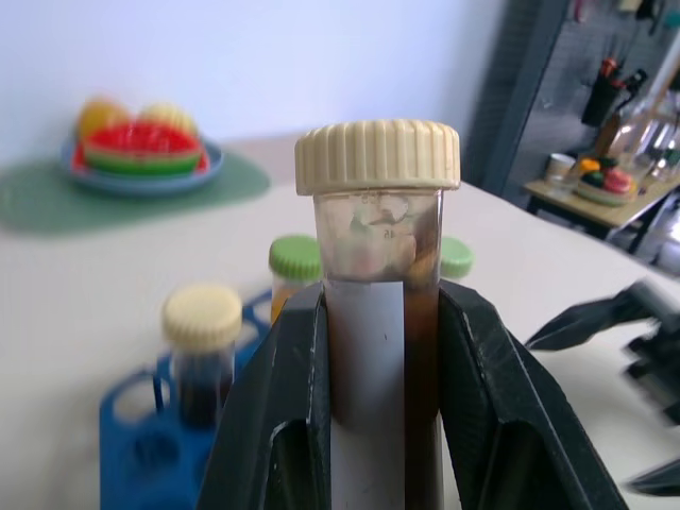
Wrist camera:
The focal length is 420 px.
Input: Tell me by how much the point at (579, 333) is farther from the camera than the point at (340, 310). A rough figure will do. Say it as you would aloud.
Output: Eighteen centimetres
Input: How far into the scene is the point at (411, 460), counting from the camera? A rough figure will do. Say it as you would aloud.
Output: Eight centimetres
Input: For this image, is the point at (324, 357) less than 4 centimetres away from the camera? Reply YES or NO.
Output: NO
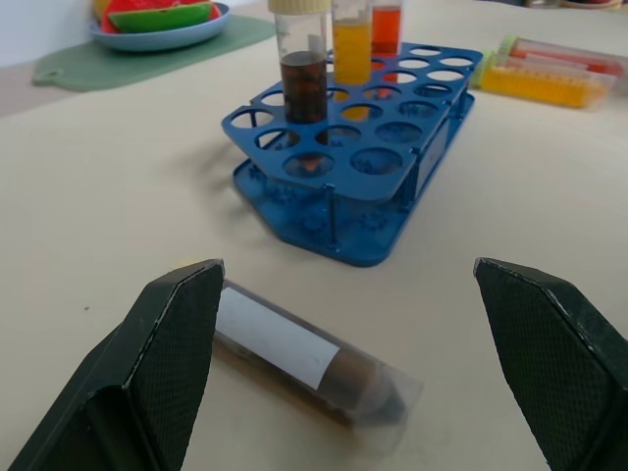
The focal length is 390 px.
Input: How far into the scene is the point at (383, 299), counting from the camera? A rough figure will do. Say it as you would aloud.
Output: Nineteen centimetres
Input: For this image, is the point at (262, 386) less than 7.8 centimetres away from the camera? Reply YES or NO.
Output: NO
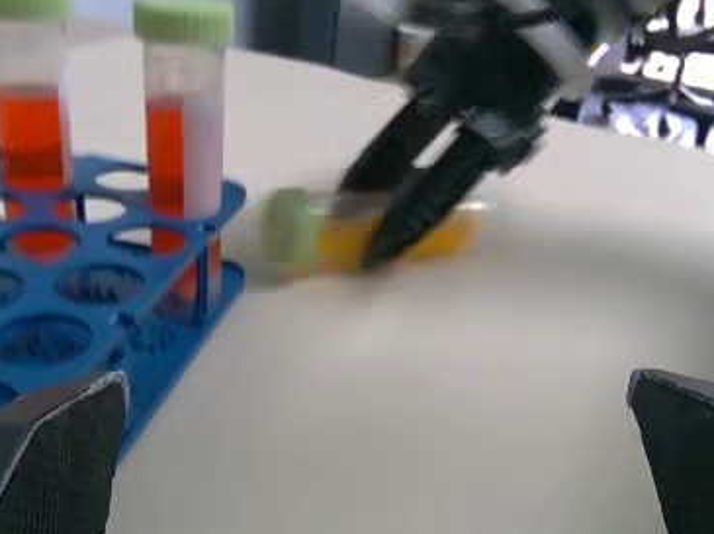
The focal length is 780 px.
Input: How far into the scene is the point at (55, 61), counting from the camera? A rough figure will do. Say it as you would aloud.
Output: Twenty-eight centimetres
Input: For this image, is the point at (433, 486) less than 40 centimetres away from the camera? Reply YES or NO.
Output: YES
